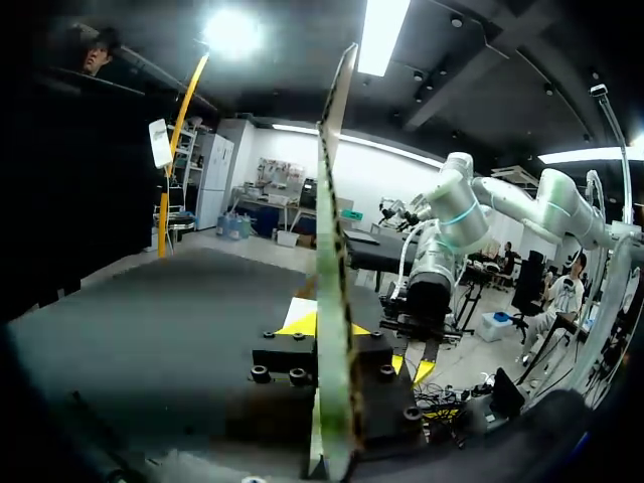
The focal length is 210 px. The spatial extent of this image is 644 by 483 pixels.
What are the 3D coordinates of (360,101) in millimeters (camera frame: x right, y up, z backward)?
(777, 2848, -3782)

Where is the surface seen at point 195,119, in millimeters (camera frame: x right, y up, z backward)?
(-2251, 2060, -2823)

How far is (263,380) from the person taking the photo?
62mm

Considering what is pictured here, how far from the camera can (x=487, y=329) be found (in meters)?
1.647

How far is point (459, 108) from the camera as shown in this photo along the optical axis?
2.777 meters

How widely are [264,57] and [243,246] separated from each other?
3.294 meters

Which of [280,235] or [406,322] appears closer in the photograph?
[406,322]

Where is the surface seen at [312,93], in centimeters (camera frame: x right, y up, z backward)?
(-23.8, 299.6, -371.8)

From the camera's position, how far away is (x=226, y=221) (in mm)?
3549

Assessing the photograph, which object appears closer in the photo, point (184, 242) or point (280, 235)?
point (184, 242)

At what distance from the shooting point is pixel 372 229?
447.7cm

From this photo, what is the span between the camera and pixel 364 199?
4.810m

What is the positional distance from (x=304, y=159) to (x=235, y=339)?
16.144ft

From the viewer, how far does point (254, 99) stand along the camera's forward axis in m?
4.072

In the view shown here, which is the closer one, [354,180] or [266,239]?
[266,239]

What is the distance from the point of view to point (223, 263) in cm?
63.4

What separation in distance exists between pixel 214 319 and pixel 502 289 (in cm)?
616.4

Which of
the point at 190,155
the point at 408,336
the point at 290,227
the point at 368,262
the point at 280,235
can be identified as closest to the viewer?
the point at 408,336

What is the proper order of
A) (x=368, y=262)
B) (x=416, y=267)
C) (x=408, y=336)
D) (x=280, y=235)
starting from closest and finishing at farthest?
(x=408, y=336) < (x=416, y=267) < (x=368, y=262) < (x=280, y=235)

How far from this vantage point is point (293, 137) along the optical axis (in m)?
4.752

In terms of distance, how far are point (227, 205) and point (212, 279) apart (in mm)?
4348

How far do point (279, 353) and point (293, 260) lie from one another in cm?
330.8

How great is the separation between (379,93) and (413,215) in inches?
126.46
